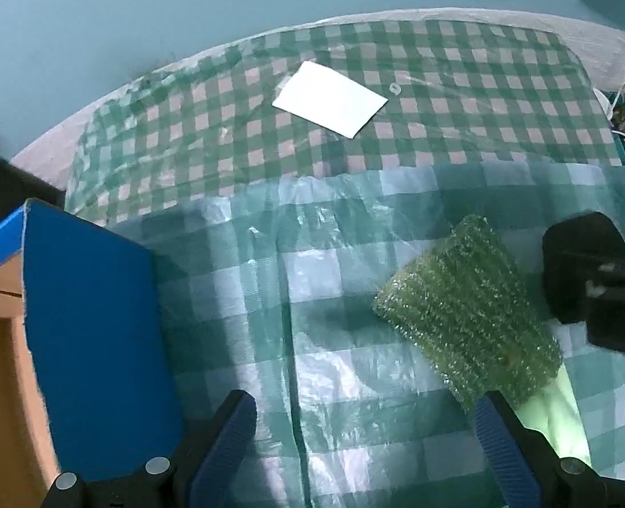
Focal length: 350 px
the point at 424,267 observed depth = 190 millimeters
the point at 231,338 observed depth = 205 millimeters
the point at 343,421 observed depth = 183 millimeters
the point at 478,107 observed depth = 578 millimeters
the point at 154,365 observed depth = 188 millimeters
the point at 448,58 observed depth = 601 millimeters
